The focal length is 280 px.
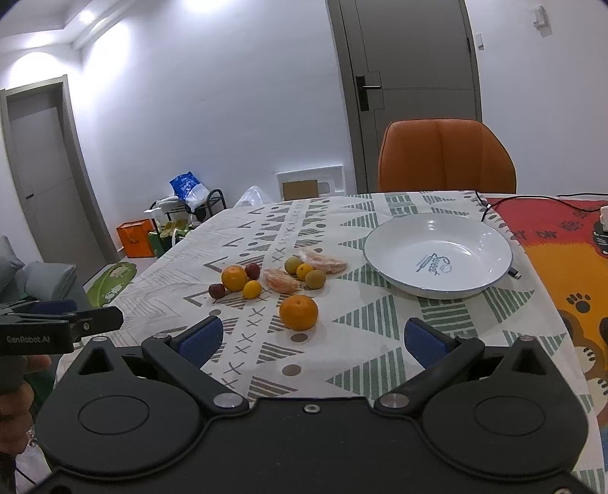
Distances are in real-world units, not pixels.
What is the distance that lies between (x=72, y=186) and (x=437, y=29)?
3.27 metres

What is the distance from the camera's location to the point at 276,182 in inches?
78.02

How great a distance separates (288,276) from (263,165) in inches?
66.58

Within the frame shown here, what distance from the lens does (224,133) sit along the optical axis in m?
1.86

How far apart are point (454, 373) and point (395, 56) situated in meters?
1.89

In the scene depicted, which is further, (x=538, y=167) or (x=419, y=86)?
(x=419, y=86)

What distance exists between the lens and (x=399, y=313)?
0.31 metres

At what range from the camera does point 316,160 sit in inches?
72.91

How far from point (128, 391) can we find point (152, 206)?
2.42m

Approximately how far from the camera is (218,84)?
1.68 metres

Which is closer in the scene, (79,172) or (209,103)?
(209,103)

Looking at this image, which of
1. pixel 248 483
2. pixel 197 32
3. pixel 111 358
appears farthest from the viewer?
pixel 197 32

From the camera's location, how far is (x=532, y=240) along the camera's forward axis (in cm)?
39.1

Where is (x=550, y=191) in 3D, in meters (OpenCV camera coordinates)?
(1.016, -0.254, 0.869)

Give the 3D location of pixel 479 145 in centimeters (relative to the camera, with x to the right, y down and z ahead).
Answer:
(55.5, -35.1, 77.9)

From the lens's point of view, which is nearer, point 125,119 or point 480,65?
point 480,65

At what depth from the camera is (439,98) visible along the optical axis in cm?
148.1

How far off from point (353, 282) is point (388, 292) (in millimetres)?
51

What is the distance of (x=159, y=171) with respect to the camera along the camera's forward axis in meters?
2.10

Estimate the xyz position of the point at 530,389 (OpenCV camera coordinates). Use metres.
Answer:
(0.054, 0.035, 0.049)

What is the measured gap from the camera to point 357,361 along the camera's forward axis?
0.863 ft

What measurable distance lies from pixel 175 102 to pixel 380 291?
2175 millimetres

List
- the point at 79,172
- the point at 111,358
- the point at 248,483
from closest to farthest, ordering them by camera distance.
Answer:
1. the point at 248,483
2. the point at 111,358
3. the point at 79,172
